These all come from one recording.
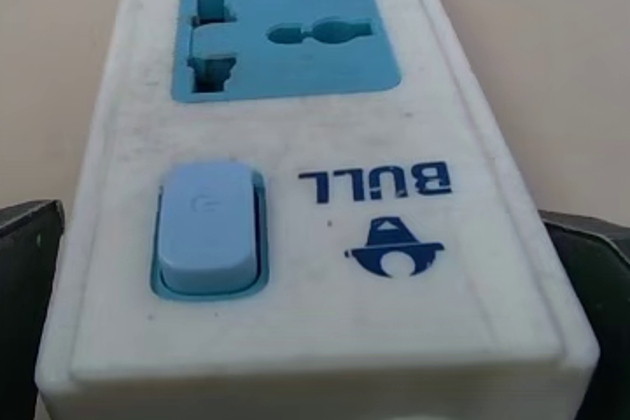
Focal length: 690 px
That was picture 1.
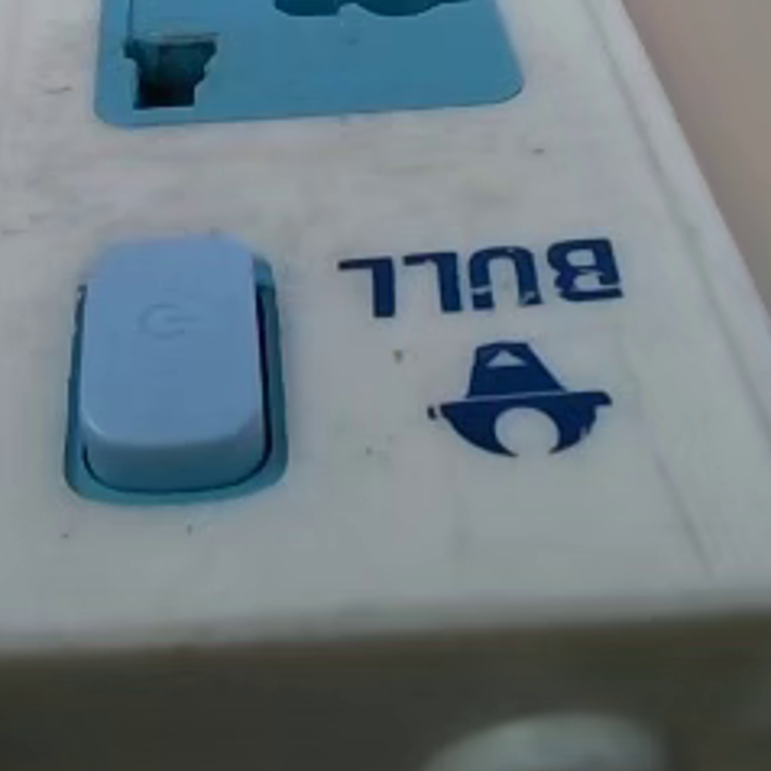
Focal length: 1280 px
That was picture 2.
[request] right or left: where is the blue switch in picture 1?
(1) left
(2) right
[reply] (1)
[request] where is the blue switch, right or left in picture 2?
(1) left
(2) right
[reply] (1)
